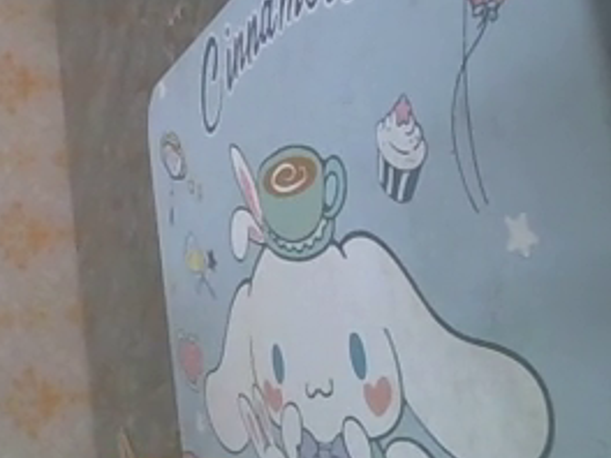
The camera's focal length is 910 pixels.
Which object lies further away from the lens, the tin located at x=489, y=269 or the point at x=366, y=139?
The point at x=366, y=139.
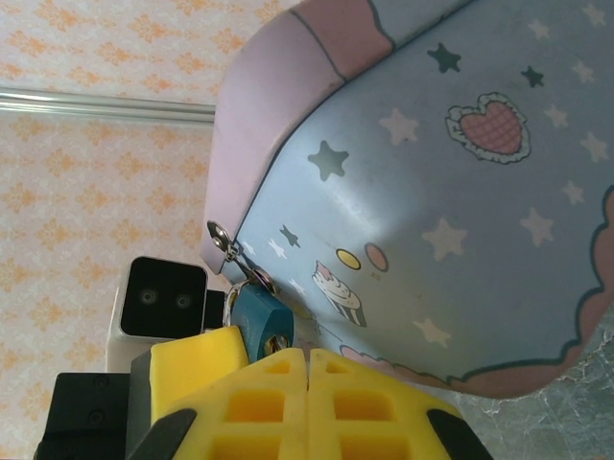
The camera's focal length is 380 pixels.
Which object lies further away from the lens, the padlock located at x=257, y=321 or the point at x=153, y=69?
The point at x=153, y=69.
